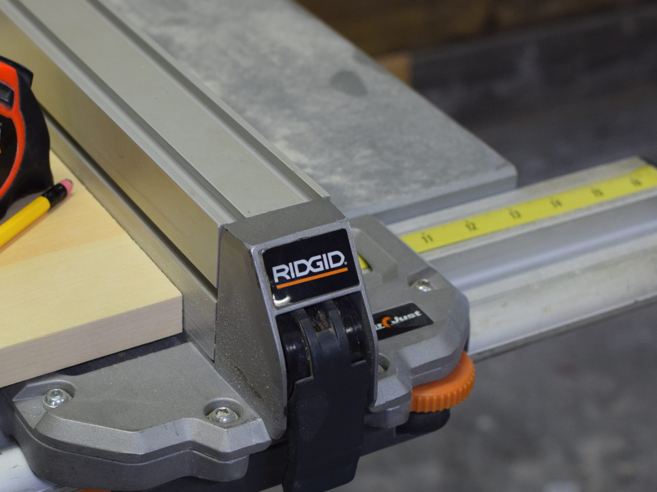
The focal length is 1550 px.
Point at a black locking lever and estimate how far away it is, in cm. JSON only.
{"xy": [324, 393], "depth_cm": 63.8}
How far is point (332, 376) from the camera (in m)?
0.635
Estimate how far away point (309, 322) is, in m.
0.636
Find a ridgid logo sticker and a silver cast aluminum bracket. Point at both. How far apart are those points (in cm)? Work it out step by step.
Ridgid logo sticker: at (310, 268), depth ≈ 63.3 cm
Silver cast aluminum bracket: at (243, 374), depth ≈ 65.8 cm
Gap in the image plane ≈ 5.1 cm
Depth gap = 65.8 − 63.3 = 2.5 cm
Straight-line distance = √(gap in the image plane² + depth gap²) = √(5.1² + 2.5²) = 5.7 cm
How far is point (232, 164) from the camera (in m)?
0.687
